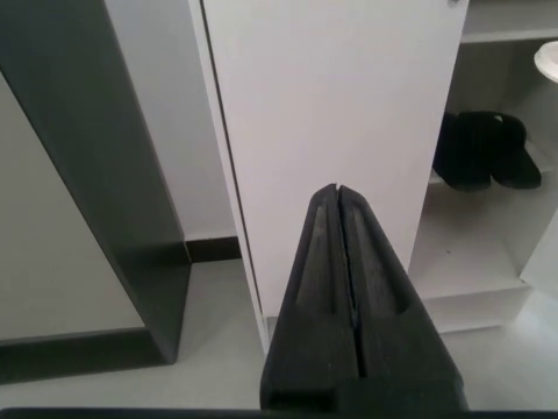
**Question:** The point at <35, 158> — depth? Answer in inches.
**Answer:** ~18.3in

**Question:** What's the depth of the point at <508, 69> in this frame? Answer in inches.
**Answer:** ~27.5in

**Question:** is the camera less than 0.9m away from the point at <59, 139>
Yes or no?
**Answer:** yes

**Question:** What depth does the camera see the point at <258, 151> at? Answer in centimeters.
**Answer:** ~47.4cm

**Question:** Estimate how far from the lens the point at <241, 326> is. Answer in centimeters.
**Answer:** ~84.5cm

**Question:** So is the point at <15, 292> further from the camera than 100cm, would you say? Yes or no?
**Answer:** no

